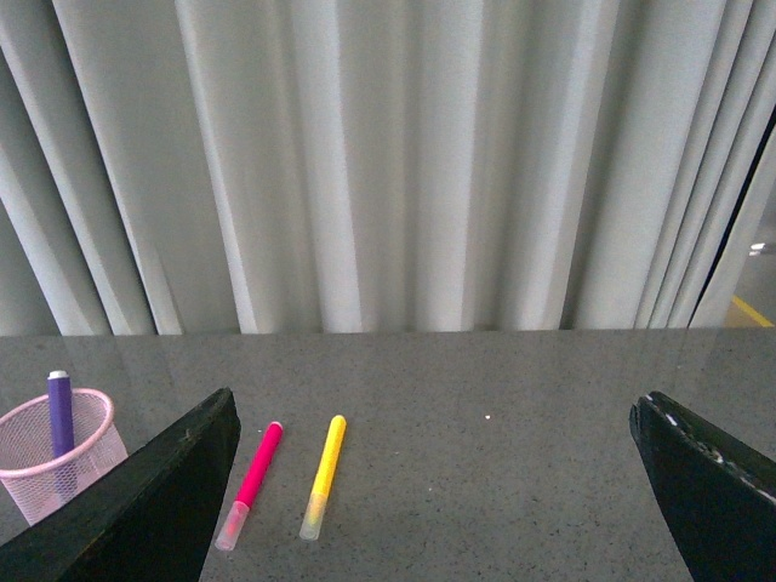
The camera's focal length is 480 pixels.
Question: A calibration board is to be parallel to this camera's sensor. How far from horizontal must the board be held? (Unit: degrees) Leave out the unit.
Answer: 63

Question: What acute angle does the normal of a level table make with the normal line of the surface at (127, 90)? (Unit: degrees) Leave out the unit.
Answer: 87

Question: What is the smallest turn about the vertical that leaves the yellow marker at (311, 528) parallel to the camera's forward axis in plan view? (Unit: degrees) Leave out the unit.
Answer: 8

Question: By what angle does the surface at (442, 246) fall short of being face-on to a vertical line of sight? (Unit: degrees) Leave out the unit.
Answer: 86

